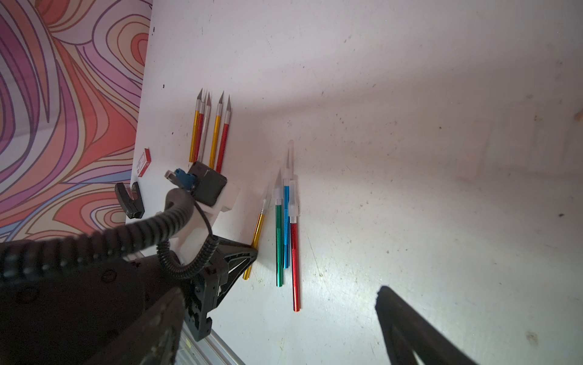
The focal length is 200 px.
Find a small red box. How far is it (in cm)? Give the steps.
Pixel: (144, 161)
Opposite edges: (138, 174), (149, 151)
Apparent size = √((149 − 138)² + (174 − 151)²) = 25 px
Actual size ≈ 6.7 cm
Depth = focal length × actual size / apparent size = 200 × 6.7 / 25 = 53.6 cm
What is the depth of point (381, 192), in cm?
19.5
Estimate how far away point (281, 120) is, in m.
0.275
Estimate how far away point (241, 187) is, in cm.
31.4
